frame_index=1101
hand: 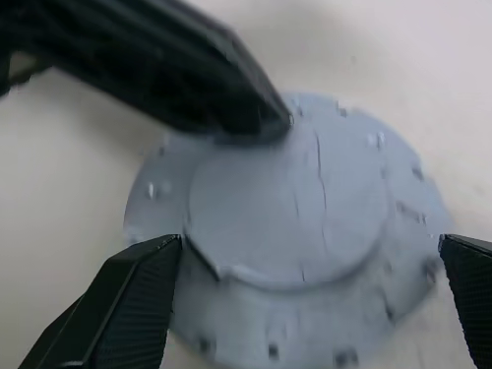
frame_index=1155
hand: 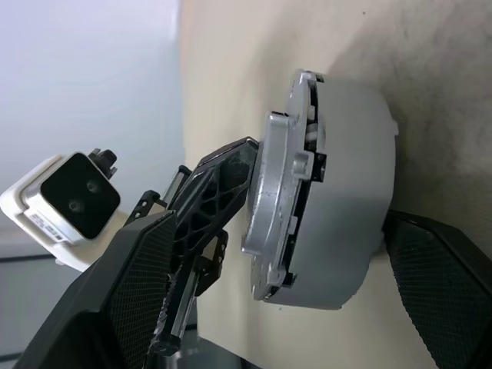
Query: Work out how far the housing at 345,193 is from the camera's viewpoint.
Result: It's about 8.0 cm away.
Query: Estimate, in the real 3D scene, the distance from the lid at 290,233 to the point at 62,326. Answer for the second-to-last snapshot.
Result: About 5.7 cm apart.
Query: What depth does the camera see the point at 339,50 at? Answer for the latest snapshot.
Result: Maybe 13.5 cm.
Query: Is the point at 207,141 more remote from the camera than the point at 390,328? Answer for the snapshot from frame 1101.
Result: Yes.
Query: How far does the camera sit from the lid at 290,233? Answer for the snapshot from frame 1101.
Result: I'd estimate 10.1 cm.
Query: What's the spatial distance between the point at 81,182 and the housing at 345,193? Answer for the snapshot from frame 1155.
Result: 14.3 cm or so.
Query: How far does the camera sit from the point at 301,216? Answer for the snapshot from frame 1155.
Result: 8.3 cm or so.
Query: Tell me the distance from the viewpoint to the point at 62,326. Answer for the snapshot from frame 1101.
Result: It's about 6.3 cm away.
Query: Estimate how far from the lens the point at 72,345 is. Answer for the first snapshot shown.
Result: It's 5.8 cm away.
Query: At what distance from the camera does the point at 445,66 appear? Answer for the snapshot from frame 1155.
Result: About 8.7 cm from the camera.
